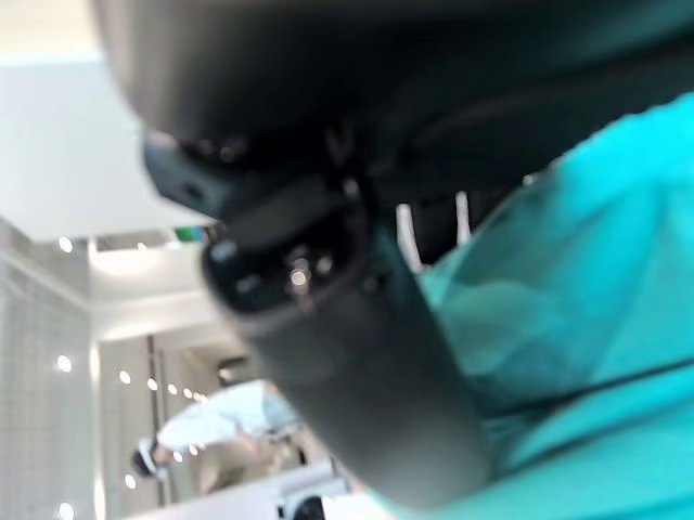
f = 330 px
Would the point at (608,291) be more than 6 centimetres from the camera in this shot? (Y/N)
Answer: Y
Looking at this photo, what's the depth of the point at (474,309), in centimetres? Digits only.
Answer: 9.6
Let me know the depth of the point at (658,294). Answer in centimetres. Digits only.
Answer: 8.7
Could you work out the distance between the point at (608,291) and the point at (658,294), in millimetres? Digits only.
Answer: 11
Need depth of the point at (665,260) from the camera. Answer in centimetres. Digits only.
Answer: 8.8
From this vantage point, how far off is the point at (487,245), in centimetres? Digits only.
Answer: 10.1
